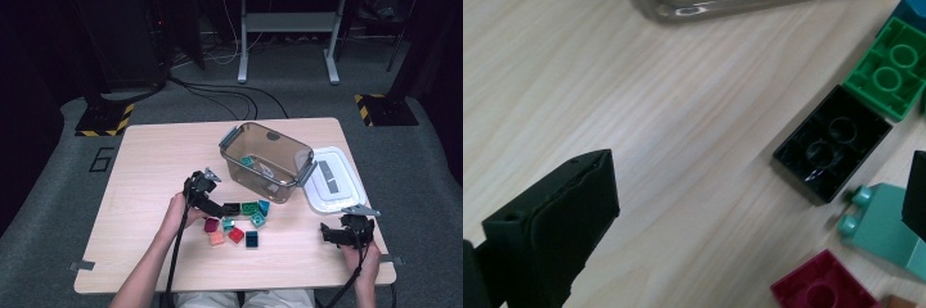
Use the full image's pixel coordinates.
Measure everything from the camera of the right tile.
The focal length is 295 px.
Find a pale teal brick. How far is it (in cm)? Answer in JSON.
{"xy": [891, 231], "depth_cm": 11.9}
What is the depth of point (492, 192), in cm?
15.2
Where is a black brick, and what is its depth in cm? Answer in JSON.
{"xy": [831, 144], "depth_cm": 13.7}
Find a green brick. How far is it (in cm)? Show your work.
Location: (895, 67)
Endpoints: (869, 48), (924, 88)
Size in the image = √((924 − 869)² + (88 − 48)²) = 68 px
Physical size ≈ 3.2 cm
Depth = focal length × physical size / size in the image = 295 × 3.2 / 68 = 13.9 cm
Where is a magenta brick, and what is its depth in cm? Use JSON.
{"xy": [822, 290], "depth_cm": 12.1}
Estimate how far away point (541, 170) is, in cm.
15.5
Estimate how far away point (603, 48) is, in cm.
17.6
